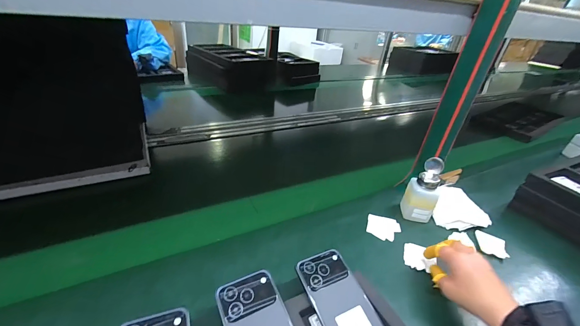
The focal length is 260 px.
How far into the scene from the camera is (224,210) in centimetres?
54.5

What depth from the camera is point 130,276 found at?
0.393 m

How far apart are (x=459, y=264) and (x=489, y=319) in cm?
6.8

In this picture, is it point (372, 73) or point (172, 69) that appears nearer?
point (172, 69)

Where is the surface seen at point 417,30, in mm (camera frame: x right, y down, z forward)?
(261, -270, 539)

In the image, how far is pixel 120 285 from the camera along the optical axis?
38.1 cm

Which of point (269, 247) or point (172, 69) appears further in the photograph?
point (172, 69)

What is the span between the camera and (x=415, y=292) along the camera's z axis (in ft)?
1.380

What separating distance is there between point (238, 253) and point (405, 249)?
1.002ft

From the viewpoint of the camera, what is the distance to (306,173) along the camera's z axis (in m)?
1.239

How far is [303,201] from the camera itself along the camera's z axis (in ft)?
1.930

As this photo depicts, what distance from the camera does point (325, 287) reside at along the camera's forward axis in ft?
1.206

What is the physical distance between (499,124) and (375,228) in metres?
0.965

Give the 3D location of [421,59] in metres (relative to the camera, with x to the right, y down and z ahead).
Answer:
(0.838, -0.663, 1.689)

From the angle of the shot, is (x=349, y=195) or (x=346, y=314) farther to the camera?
(x=349, y=195)

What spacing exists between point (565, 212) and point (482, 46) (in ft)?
1.297

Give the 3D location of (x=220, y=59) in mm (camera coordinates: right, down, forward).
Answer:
(-298, -444, 1134)

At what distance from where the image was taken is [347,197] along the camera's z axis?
59.9cm

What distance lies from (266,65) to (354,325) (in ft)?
3.723

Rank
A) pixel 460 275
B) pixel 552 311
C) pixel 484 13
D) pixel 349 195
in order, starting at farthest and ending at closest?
pixel 349 195, pixel 484 13, pixel 460 275, pixel 552 311

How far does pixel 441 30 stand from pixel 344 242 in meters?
0.450

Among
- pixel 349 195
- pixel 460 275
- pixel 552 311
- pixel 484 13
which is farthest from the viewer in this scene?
pixel 349 195

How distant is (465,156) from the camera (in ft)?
2.871
